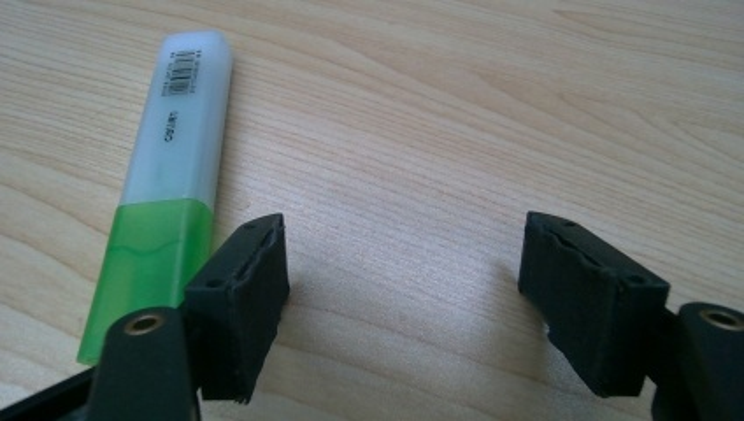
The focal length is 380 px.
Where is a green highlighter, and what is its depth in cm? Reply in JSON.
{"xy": [158, 246], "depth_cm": 9.7}
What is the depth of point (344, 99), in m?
0.14
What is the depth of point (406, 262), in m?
0.11
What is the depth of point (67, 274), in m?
0.11
